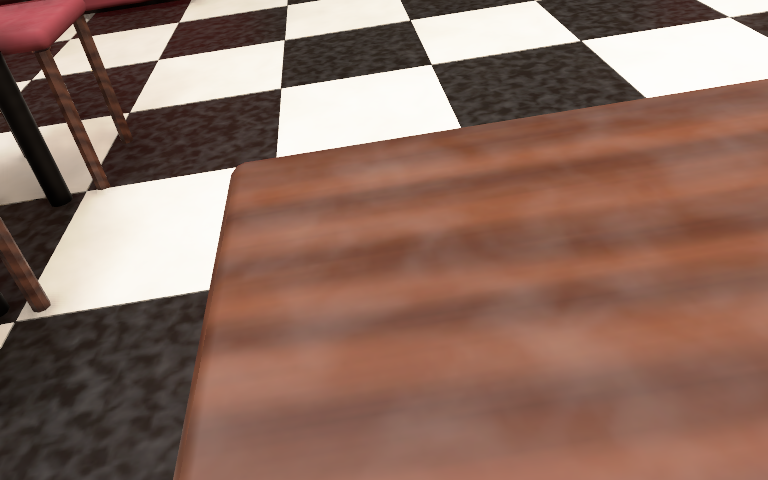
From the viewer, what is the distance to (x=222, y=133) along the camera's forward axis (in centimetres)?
226.1

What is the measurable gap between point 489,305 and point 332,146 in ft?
6.123

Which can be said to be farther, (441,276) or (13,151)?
(13,151)

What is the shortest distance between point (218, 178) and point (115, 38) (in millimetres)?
1951

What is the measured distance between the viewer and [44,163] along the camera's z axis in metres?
1.887

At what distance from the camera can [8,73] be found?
5.725 ft

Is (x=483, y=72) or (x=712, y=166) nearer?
(x=712, y=166)

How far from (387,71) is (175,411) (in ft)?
5.656

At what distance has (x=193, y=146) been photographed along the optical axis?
2.203 meters

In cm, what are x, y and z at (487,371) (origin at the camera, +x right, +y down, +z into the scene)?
(3.5, 4.5, 21.3)

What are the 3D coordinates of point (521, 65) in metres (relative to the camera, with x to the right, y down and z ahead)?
(0.536, -0.680, 2.428)

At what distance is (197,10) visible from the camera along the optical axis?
3689 millimetres

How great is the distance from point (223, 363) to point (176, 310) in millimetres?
1333

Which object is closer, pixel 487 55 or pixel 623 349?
pixel 623 349

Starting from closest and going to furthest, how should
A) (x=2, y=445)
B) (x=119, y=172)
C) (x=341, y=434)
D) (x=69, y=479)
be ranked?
(x=341, y=434) → (x=69, y=479) → (x=2, y=445) → (x=119, y=172)

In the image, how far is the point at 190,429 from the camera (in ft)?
0.688

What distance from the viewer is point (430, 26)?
292.9cm

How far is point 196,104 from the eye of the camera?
251.6 cm

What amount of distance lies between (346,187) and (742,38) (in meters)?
2.573

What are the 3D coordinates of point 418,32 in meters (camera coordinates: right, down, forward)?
(0.159, -0.959, 2.881)

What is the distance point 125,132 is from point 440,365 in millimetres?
2310

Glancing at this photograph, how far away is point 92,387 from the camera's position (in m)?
1.315

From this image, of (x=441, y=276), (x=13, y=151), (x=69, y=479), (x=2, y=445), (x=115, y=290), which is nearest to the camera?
(x=441, y=276)
